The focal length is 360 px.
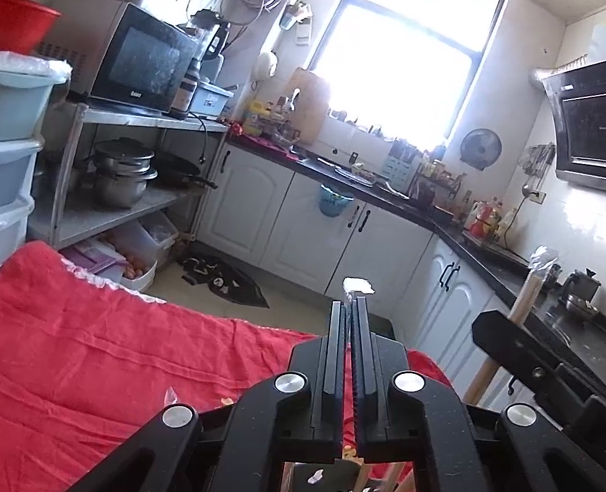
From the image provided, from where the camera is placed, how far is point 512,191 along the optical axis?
214.5 centimetres

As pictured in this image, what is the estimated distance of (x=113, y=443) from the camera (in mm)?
289

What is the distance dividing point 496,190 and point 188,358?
241.1cm

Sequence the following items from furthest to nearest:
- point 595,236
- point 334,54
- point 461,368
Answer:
point 334,54, point 595,236, point 461,368

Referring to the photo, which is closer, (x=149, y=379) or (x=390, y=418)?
(x=390, y=418)

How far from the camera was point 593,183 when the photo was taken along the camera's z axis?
1284 millimetres

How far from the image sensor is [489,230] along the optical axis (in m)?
1.98

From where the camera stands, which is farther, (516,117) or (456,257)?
(516,117)

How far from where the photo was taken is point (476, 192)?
7.449ft

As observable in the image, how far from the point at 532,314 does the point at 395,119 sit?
6.189ft

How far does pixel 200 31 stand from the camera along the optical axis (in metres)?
1.16

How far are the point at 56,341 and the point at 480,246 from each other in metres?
1.55

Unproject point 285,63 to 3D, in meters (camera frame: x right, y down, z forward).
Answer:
(-0.147, -1.239, 2.218)

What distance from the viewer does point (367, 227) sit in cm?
191.9

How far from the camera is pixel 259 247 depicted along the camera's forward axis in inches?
80.13

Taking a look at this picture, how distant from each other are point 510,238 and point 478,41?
1523mm

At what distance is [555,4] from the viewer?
175.8 cm

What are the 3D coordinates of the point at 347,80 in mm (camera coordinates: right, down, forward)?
(292, -1169, 2324)

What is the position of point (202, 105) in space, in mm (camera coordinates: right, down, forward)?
(-482, -649, 1542)

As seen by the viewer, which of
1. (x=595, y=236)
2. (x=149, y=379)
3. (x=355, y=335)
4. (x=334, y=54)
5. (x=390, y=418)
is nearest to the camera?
(x=390, y=418)

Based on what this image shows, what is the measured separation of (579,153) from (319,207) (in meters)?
1.41

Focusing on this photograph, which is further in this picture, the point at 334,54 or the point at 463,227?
the point at 334,54

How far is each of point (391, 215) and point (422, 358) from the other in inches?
51.30
